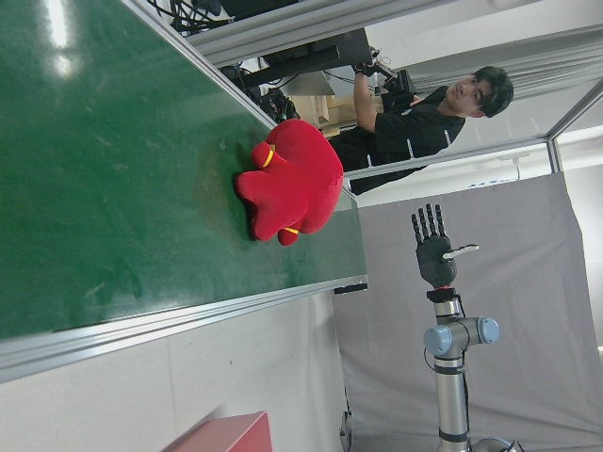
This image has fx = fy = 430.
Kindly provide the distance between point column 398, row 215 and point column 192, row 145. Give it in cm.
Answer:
145 cm
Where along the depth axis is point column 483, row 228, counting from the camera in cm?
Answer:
167 cm
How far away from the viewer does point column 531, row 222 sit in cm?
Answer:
162 cm
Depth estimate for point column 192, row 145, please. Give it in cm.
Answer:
43 cm
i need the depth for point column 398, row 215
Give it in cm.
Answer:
179 cm
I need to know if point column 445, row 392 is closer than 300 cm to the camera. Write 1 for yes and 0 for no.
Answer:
1
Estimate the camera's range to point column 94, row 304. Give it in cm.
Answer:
27 cm
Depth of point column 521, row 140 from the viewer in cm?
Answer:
164 cm
